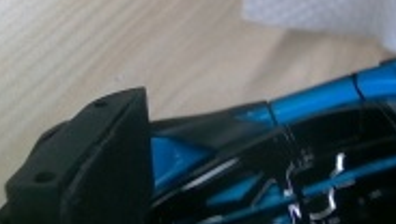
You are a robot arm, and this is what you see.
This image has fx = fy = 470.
The vector from the spot at pixel (61, 96) to the blue-and-black toy car located at (321, 205) has a length of 9.6 cm.
From the lens, the blue-and-black toy car located at (321, 205) is about 9.5 cm away.
A straight line from the spot at pixel (227, 182) to the spot at pixel (179, 5) would be 9.0 cm long.
The spot at pixel (61, 96) is at a depth of 15.8 cm.
The 3D distance between the spot at pixel (220, 132) and the spot at pixel (373, 93) comes to 4.2 cm.
The distance between the lens and the spot at pixel (373, 93) is 11.8 cm.
Relative to the camera, the spot at pixel (296, 199) sits at a depth of 9.7 cm.
